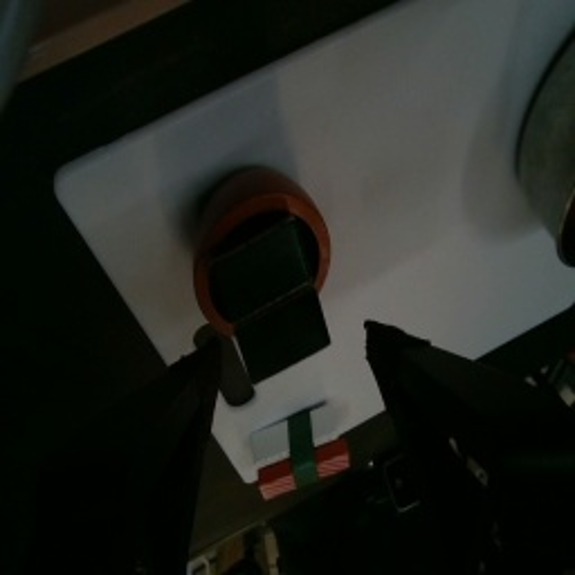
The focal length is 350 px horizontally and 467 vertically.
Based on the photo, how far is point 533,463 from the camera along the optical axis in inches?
2.84
